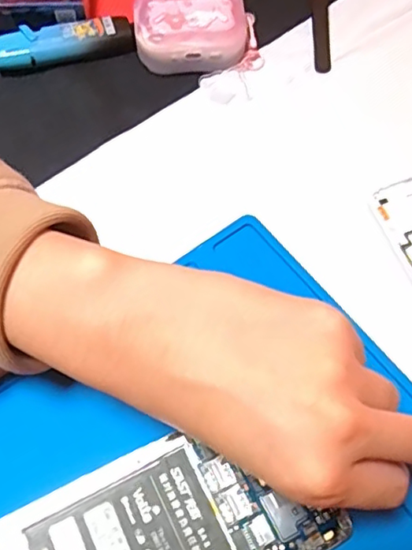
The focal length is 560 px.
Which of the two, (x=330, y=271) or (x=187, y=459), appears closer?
(x=187, y=459)

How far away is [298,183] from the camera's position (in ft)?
1.002

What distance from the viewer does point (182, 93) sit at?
335 millimetres

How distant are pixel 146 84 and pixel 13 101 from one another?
8.4 centimetres

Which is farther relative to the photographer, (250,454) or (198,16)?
(198,16)

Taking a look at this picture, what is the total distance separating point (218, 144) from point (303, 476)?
8.02 inches

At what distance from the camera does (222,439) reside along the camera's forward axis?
18.0cm

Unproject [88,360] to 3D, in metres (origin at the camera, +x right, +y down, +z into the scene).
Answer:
(-0.040, 0.029, 0.189)

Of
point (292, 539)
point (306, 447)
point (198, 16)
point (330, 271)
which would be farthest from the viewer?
point (198, 16)

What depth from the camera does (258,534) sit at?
219mm

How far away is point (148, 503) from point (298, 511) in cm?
6.2

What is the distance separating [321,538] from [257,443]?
76 millimetres

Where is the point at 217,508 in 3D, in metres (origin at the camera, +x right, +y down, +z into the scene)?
(0.005, 0.096, 0.225)

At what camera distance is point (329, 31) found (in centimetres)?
35.8

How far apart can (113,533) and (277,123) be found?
23.1 centimetres

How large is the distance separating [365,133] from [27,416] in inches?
9.18

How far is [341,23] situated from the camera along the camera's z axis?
1.190 feet

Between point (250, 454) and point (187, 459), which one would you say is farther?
point (187, 459)

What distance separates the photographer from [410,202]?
0.980ft

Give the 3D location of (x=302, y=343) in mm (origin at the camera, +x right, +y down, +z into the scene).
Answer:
(32, 23, 181)

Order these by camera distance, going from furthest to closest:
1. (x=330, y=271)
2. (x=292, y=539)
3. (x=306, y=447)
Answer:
(x=330, y=271), (x=292, y=539), (x=306, y=447)

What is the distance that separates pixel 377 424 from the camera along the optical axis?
17.7cm

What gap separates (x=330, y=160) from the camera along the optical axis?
0.312 m
